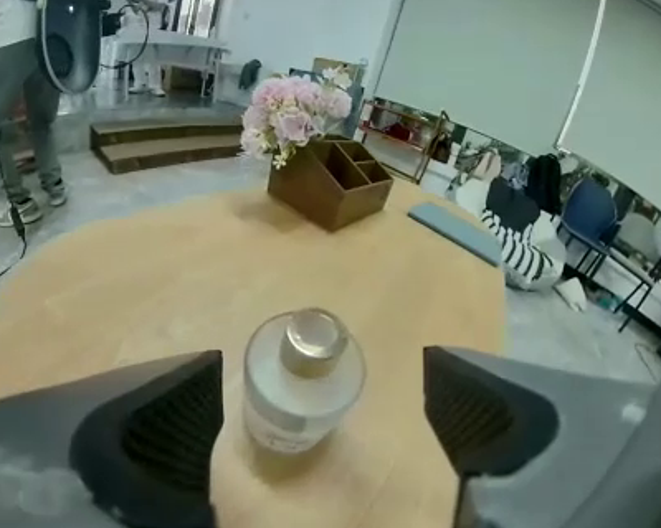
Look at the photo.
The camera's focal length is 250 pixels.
### Where in the image can you see the oval light-wooden table? If it isn't there, say unknown.
<116, 278>

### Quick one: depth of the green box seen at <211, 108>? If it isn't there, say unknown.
unknown

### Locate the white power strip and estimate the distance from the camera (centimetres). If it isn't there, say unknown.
unknown

### Where in the image do you see the round metallic lid, and how far from the camera (in centimetres)? If it isn't there, say unknown.
<314, 335>, 10.9 centimetres

